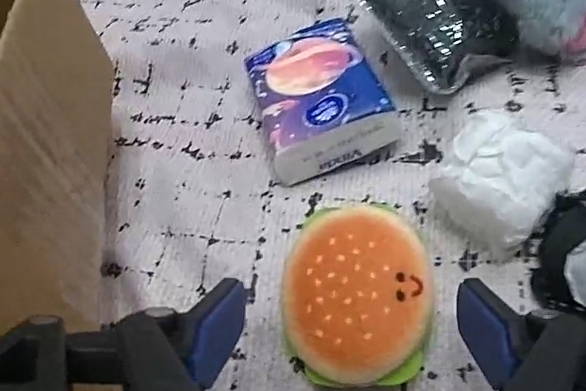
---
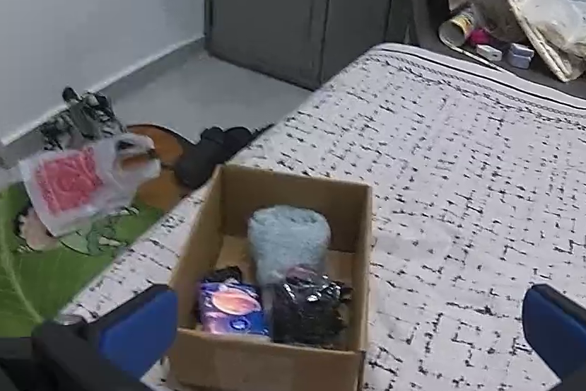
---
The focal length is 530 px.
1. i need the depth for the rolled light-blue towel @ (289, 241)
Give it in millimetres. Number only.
469
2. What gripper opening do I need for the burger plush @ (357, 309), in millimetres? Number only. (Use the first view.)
48
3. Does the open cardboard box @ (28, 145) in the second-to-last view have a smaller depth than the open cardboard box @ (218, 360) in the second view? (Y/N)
Y
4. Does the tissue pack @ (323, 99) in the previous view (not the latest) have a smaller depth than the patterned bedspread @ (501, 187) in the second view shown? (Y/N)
Y
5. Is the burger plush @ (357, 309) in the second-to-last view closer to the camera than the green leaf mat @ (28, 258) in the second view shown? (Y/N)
Y
